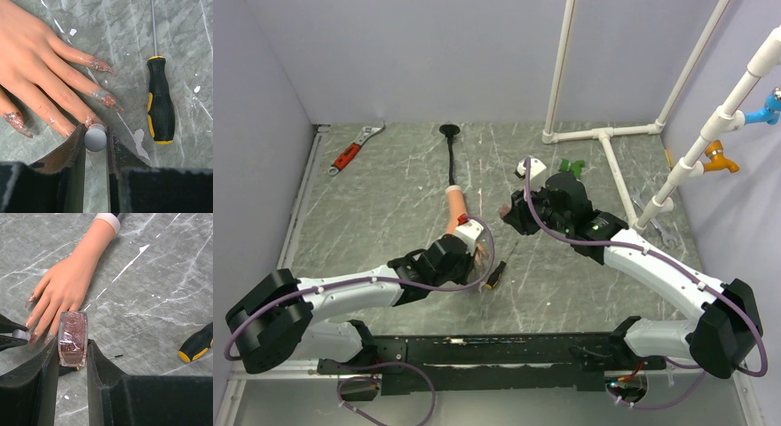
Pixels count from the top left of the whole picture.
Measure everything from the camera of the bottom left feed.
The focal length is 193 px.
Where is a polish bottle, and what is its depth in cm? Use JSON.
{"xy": [72, 337], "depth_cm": 13.1}
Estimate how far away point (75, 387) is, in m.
0.322
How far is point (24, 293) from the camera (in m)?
0.375
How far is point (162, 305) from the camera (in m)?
0.328
